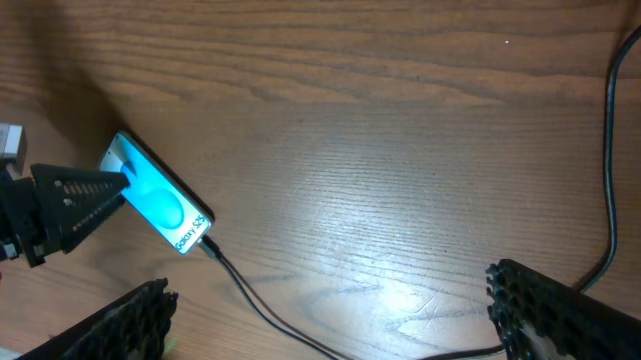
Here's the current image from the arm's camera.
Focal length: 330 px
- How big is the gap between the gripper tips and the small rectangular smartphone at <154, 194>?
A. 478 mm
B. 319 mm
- B
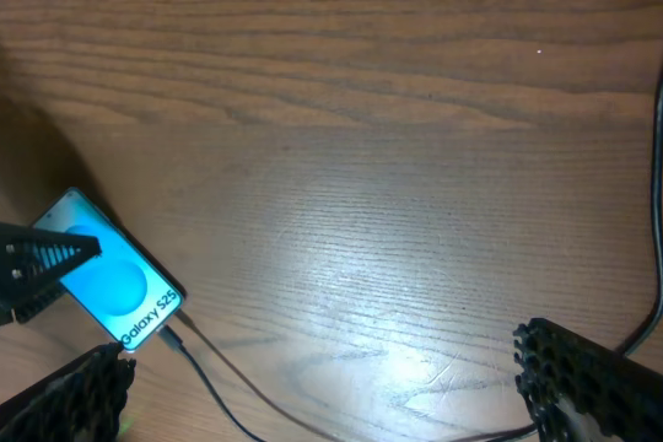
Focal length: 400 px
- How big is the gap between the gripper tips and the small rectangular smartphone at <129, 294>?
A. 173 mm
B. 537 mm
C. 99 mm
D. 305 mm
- D
